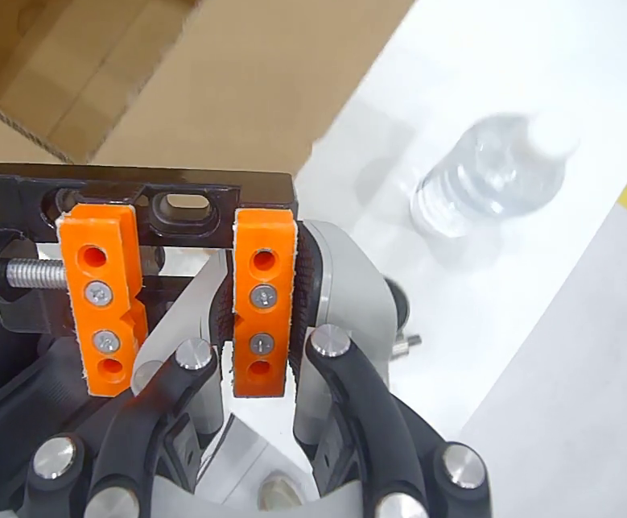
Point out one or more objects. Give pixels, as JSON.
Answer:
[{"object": "clamp", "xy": [130, 194]}]

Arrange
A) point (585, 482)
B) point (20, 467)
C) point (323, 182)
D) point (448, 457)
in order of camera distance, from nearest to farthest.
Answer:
point (448, 457), point (323, 182), point (20, 467), point (585, 482)

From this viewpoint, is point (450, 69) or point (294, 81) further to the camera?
point (450, 69)

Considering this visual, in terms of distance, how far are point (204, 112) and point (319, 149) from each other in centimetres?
18.4

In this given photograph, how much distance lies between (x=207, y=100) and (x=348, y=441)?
0.215 meters

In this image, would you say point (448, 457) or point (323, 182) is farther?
point (323, 182)

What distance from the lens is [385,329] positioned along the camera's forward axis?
0.323ft

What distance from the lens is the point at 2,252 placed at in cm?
10.4

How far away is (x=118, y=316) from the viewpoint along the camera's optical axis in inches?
3.85

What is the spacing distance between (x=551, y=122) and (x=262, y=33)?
0.173 meters

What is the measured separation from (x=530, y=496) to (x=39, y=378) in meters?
1.070

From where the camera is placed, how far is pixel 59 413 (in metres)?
0.634

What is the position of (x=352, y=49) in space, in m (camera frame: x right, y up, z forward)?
(0.024, 0.123, 0.226)

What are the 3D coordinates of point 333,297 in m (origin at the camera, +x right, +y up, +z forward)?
(0.005, -0.010, 0.097)

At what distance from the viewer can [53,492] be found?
60mm

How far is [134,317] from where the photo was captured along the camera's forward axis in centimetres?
10.1

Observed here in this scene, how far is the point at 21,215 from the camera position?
10.4 cm

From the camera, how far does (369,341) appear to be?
9.7 centimetres
